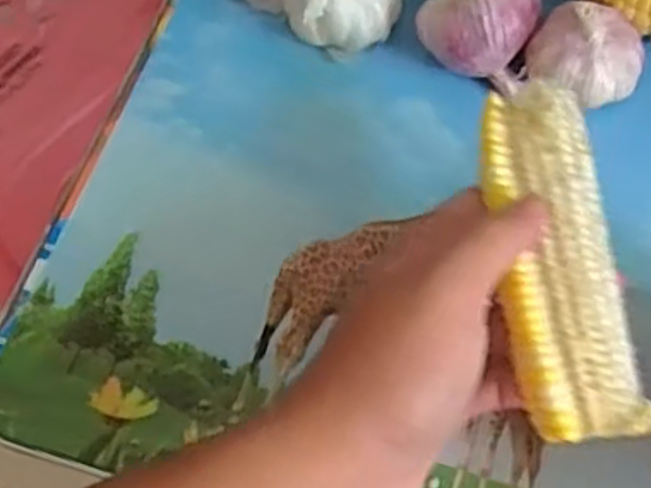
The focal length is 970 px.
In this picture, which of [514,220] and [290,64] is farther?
[290,64]

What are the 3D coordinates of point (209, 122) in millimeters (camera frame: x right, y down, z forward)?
(-56, -59, 471)

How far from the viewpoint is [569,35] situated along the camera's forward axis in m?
0.426

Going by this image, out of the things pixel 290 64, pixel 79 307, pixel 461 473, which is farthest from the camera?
pixel 290 64

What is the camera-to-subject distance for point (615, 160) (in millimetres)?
437

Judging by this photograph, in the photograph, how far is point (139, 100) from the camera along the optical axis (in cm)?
47.8

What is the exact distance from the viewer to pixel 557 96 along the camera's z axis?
358 millimetres

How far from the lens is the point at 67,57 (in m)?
0.821

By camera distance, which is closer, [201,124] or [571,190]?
[571,190]

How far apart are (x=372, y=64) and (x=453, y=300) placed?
20.1 centimetres

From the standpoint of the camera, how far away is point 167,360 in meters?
0.420

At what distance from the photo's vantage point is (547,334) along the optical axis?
1.076 ft

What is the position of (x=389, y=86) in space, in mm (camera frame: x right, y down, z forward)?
(31, -77, 468)

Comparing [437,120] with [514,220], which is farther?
[437,120]

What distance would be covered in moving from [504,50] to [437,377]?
0.623ft

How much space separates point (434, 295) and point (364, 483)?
0.198 ft

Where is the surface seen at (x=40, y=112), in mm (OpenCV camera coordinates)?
(-232, -108, 802)

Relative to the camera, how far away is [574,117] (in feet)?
1.168

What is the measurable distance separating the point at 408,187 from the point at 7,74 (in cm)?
49.7

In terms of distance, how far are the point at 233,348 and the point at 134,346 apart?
43mm

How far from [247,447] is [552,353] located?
0.351 ft

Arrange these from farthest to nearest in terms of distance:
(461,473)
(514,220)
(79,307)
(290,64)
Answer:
(290,64) → (79,307) → (461,473) → (514,220)

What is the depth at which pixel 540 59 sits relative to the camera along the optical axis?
1.415 ft
